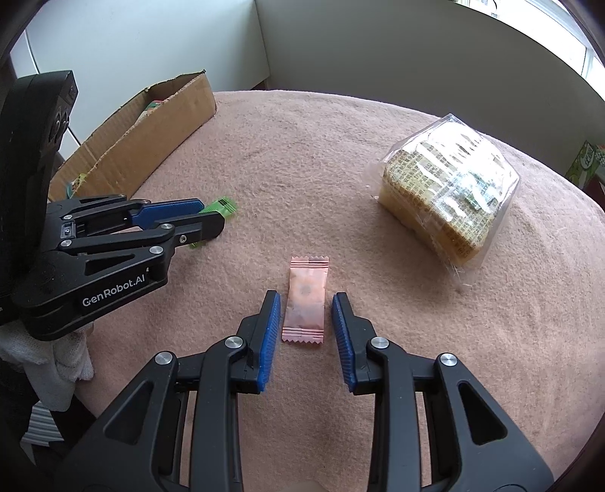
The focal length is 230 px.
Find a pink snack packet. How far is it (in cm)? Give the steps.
Pixel: (305, 303)
Opposite edges: (287, 298), (324, 300)
Size in pixels = sqrt((324 - 287)^2 + (300 - 298)^2) = 37 px
True size: about 2.0 cm
Distance from the camera = focal length * true size / size in pixels = 230 * 2.0 / 37 = 12.4 cm
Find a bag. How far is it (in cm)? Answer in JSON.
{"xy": [450, 190], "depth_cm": 11.5}
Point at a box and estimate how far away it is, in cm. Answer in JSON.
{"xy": [150, 140], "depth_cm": 19.0}
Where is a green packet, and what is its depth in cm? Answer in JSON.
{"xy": [222, 206], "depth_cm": 16.4}
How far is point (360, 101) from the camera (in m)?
0.238
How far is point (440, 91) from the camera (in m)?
0.468
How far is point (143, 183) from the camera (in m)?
0.205
